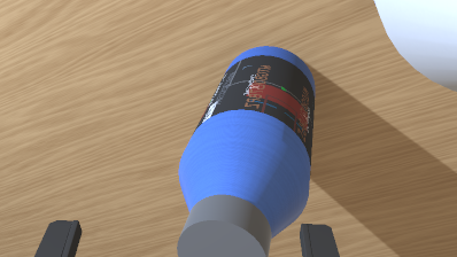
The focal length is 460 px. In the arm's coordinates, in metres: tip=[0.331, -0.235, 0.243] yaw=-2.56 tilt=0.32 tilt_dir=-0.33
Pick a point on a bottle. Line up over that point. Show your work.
Bottle: at (247, 168)
Where the gripper would land: (263, 41)
Gap right in the image: about 0.008 m (measured in the arm's xy plane; from this camera angle, the point appears left of the landing spot)
Gap up in the image: about -0.011 m
Image right, in the arm's axes = (cos(yaw), sin(yaw)) = (cos(-2.56), sin(-2.56)) = (-0.836, -0.549)
Image up, in the arm's axes = (-sin(yaw), cos(yaw)) = (0.549, -0.836)
Move = gap right * image right + gap up * image up = 0.008 * (-0.836, -0.549) + (-0.011) * (0.549, -0.836) = (-0.013, 0.005) m
Goal = tip + move = (0.331, -0.235) + (-0.013, 0.005) = (0.318, -0.230) m
Length of the move = sqrt((-0.013)^2 + 0.005^2) = 0.014 m
Already lined up (within 0.02 m)? 0.014 < 0.02, so yes
